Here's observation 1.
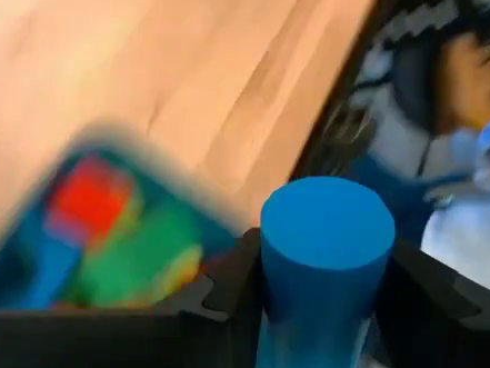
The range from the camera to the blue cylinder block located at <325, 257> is 2.8 in.
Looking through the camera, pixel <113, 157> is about 7.6 in away.
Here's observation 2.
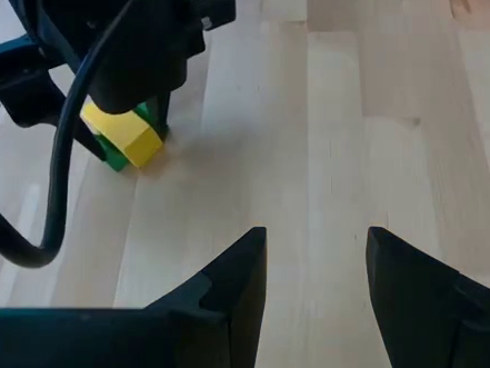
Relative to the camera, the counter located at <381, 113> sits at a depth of 11.7 in.
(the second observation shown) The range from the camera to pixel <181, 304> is 2.5 in.
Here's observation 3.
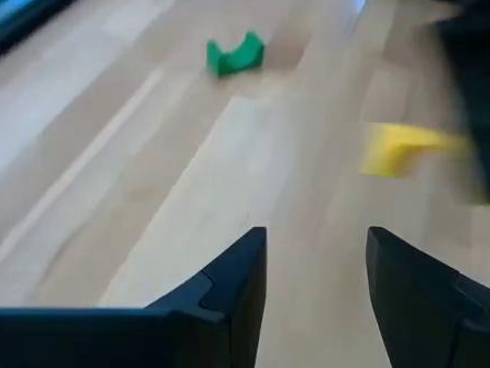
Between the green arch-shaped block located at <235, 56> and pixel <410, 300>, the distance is 15.6 in.
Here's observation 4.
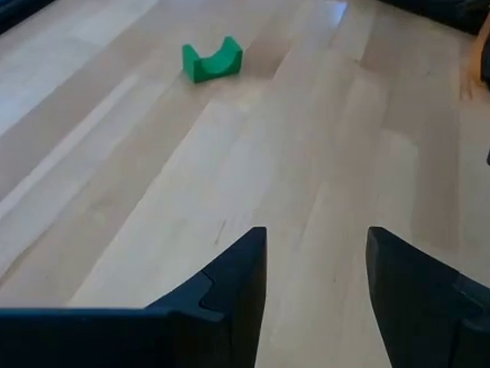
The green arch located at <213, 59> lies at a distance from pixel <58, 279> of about 11.0 in.
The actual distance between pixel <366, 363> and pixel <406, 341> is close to 8.5 in.
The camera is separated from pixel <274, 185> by 13.4 in.
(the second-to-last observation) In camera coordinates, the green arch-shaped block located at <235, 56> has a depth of 16.8 in.
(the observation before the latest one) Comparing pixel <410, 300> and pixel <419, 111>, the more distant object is pixel <419, 111>.
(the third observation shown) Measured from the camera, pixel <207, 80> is 16.4 in away.
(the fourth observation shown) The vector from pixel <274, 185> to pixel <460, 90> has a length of 12.7 in.
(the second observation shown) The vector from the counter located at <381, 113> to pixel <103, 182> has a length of 9.5 in.
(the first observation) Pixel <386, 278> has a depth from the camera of 3.3 in.
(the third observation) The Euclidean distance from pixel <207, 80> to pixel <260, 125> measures 3.3 in.
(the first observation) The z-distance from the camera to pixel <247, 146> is 12.8 in.
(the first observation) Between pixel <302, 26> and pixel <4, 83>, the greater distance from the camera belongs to pixel <302, 26>.
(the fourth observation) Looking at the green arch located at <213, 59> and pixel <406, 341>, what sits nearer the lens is pixel <406, 341>.
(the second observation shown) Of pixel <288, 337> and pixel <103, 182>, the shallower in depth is pixel <288, 337>.
